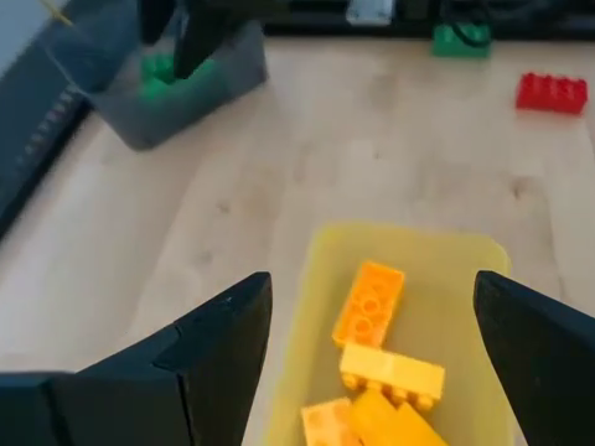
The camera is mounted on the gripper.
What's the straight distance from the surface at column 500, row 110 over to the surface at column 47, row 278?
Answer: 0.445 m
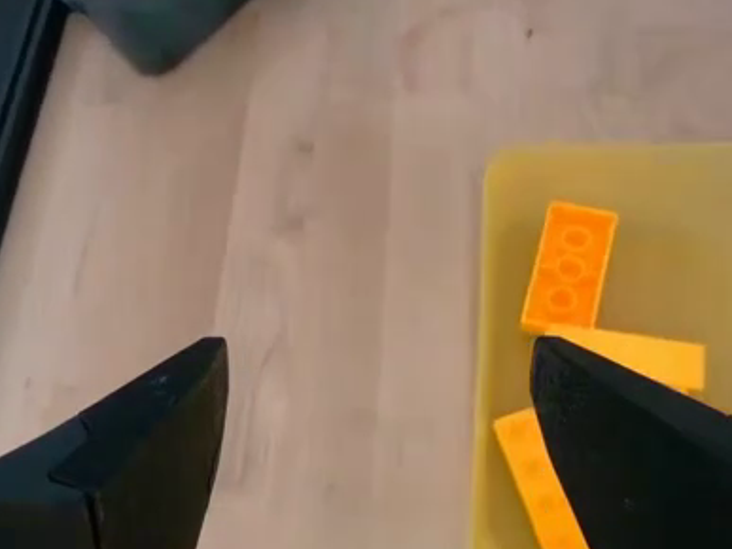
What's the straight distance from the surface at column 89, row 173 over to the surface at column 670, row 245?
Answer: 0.340 m
